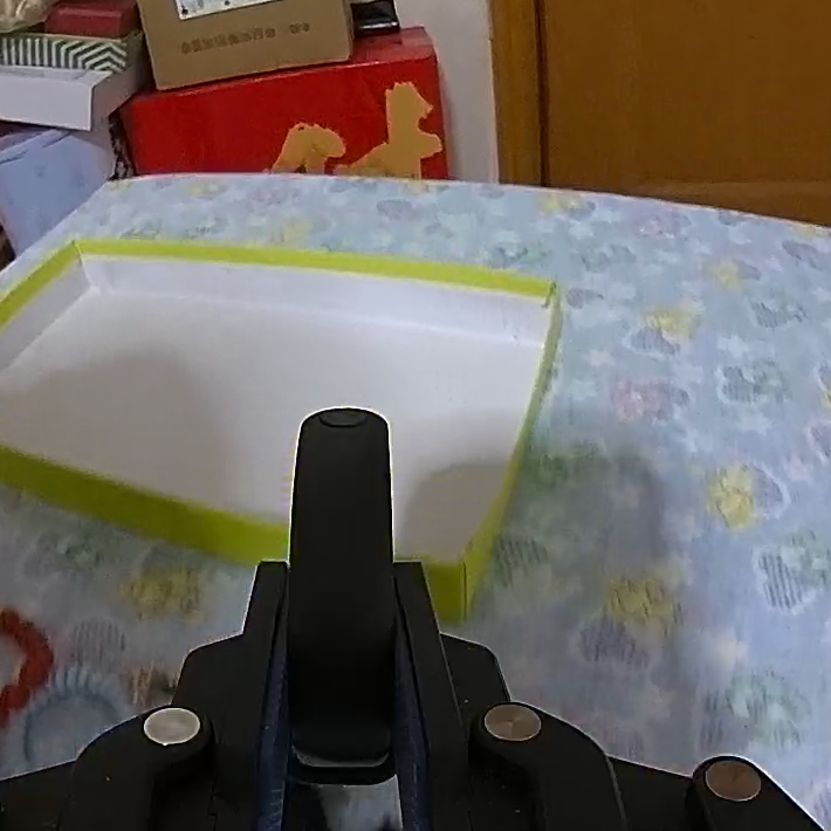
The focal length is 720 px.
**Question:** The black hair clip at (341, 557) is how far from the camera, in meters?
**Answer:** The camera is separated from the black hair clip at (341, 557) by 0.100 meters.

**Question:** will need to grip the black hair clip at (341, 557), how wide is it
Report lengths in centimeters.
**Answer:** Measured across, the black hair clip at (341, 557) comes to 1.5 centimeters.

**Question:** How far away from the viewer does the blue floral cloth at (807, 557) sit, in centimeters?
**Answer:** The estimated depth of the blue floral cloth at (807, 557) from the camera is 20.9 centimeters.

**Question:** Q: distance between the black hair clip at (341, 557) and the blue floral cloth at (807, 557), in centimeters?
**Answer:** The vector from the black hair clip at (341, 557) to the blue floral cloth at (807, 557) has a length of 20.1 centimeters.

